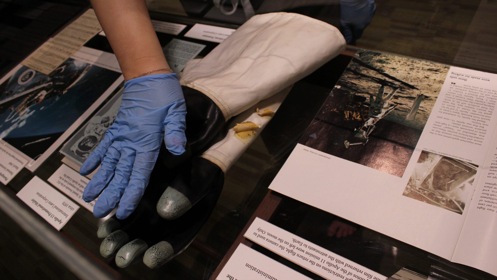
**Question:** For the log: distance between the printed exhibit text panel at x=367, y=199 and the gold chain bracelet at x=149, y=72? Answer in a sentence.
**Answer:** I'd say 315 millimetres.

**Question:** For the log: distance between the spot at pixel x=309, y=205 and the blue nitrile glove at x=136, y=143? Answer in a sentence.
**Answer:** I'd say 214 millimetres.

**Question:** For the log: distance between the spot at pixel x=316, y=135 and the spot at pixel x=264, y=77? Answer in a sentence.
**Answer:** I'd say 105 millimetres.

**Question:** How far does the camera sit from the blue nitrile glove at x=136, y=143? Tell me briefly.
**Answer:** Roughly 366 millimetres from the viewpoint.

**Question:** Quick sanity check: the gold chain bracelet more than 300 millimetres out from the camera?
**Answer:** yes

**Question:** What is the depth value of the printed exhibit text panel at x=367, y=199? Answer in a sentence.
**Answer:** It's about 359 millimetres away.

